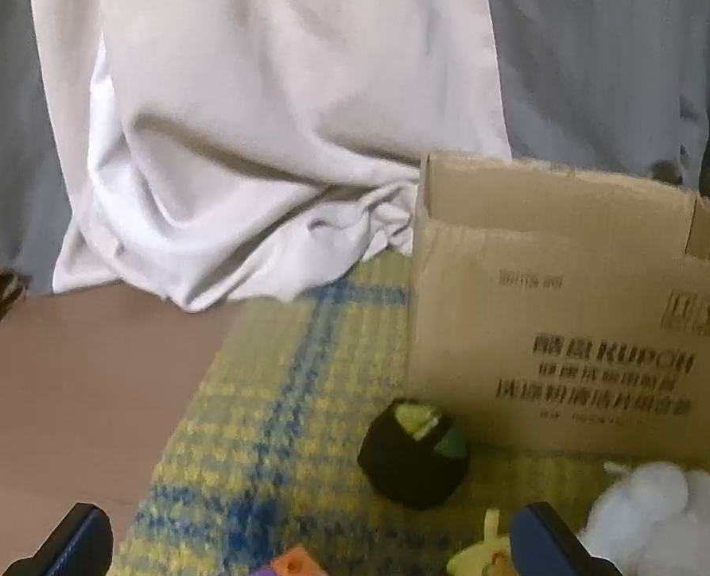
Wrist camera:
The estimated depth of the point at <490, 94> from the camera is 49.4 cm.
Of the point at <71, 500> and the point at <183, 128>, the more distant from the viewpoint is the point at <183, 128>.
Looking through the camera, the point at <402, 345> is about 40.8 cm away.
